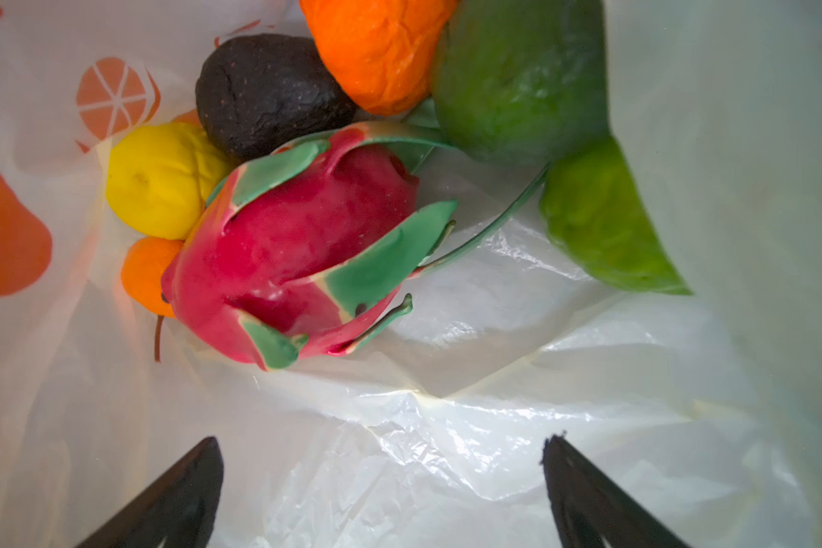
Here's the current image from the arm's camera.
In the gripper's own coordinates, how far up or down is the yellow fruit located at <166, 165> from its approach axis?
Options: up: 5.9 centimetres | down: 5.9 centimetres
up: 5.9 centimetres
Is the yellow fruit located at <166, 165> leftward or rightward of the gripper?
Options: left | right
left
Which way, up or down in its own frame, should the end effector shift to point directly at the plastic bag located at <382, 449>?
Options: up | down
down
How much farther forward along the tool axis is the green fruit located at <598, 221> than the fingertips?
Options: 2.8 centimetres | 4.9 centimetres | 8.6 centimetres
4.9 centimetres
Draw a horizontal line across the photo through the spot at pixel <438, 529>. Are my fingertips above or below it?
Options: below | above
above
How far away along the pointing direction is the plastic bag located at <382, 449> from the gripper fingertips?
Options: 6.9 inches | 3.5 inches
3.5 inches
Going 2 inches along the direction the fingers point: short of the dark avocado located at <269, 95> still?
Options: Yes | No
Yes
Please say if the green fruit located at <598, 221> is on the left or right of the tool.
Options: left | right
right
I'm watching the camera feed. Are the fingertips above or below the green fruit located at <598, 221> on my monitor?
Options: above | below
below
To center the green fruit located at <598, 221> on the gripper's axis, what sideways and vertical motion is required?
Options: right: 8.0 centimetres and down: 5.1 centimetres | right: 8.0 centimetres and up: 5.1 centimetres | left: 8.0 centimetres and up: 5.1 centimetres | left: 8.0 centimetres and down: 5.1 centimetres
right: 8.0 centimetres and up: 5.1 centimetres
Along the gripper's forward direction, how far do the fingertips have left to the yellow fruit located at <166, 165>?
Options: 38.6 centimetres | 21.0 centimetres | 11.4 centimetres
11.4 centimetres
